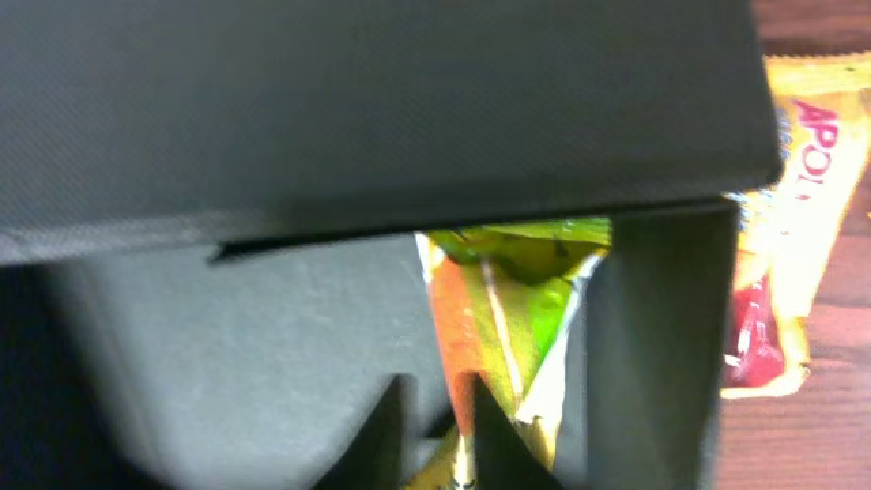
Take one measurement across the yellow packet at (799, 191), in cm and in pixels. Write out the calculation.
True size ≈ 10.1 cm
Opposite edges: (757, 395), (827, 57)
Apparent size = sqrt((827 - 757)^2 + (395 - 57)^2) = 345 px
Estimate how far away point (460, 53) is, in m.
0.066
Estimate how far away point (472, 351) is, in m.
0.119
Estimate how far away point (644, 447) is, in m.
0.102
